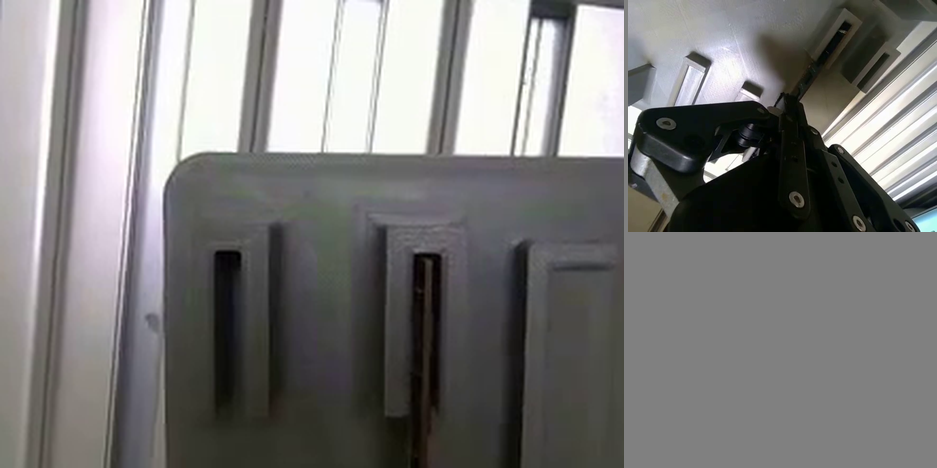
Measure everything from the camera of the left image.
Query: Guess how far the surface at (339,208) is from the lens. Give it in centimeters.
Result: 17.0
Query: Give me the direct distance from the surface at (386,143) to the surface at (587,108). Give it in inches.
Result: 1.7
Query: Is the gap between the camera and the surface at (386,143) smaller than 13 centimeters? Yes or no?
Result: no
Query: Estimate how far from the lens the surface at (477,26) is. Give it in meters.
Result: 0.179
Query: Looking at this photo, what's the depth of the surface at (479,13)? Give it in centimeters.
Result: 17.9
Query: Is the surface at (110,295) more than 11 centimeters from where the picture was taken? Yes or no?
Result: yes
